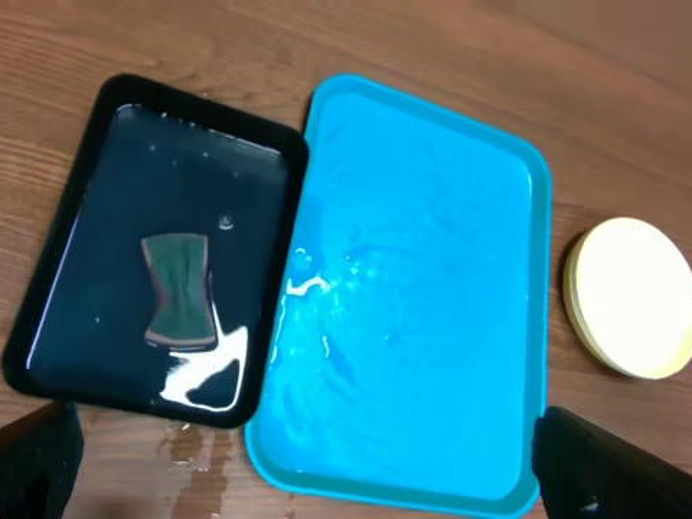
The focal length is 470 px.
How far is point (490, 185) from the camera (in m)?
0.537
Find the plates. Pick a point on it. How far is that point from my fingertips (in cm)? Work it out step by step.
Where the fingertips would meet: at (304, 426), depth ≈ 9.5 cm
Plates: at (630, 300), depth ≈ 55.4 cm
Forward = object depth − fingertip depth = 55.4 − 9.5 = 45.9 cm
Right of the fingertips ≈ 38.5 cm
Down from the fingertips ≈ 1.4 cm
Distance = √(forward² + right² + down²) = √(45.9² + 38.5² + 1.4²) = 59.9 cm
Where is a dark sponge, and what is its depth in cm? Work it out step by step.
Position in the image: (182, 293)
Edges: (177, 233), (181, 350)
Apparent size = √((181 − 177)² + (350 − 233)²) = 117 px
True size ≈ 9.8 cm
Distance from the camera = focal length × true size ÷ apparent size = 470 × 9.8 ÷ 117 = 39.4 cm
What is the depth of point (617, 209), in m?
0.594
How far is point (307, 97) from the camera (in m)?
0.490
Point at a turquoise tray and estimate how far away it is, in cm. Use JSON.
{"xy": [423, 289], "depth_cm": 47.7}
